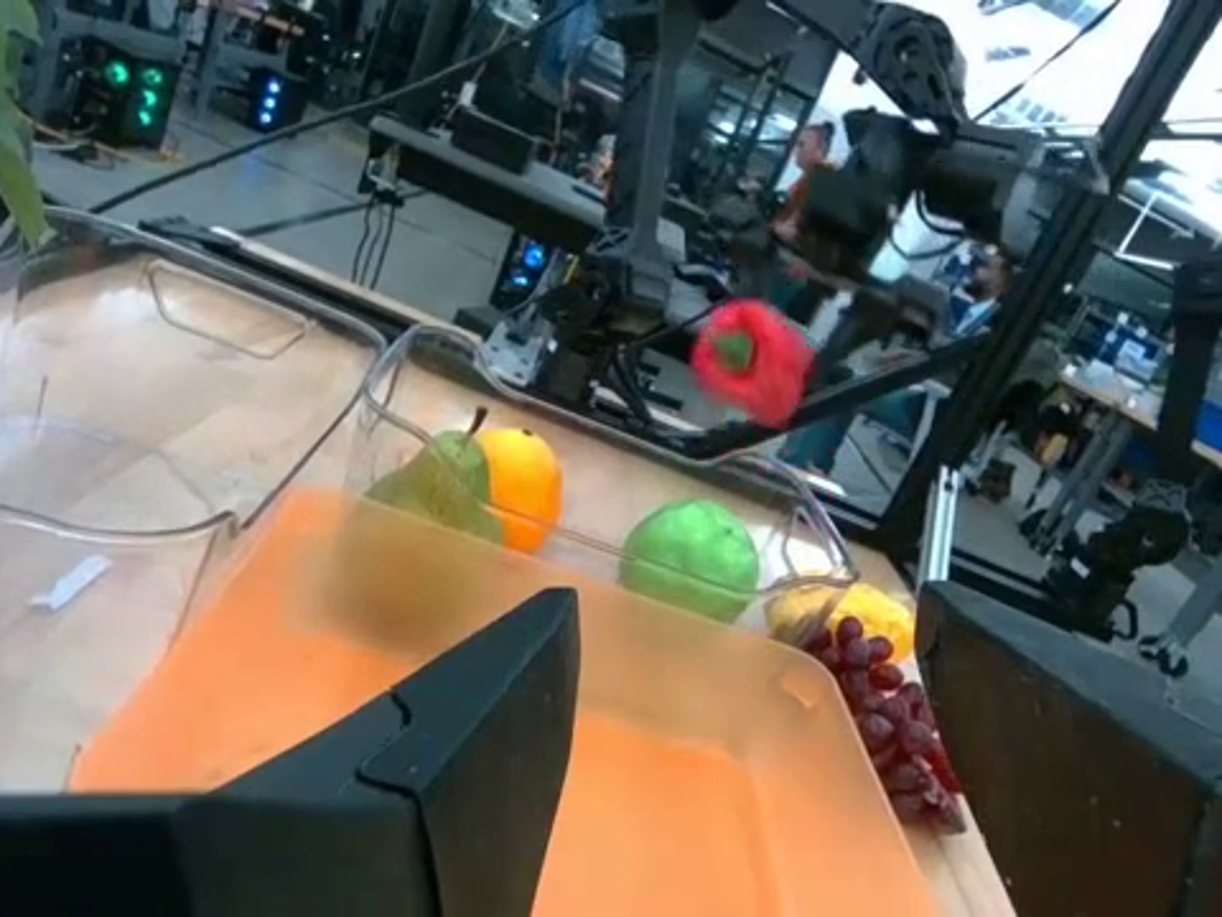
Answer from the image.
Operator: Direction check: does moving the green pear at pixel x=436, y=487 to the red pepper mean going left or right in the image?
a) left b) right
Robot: b
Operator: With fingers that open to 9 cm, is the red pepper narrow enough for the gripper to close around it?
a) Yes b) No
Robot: a
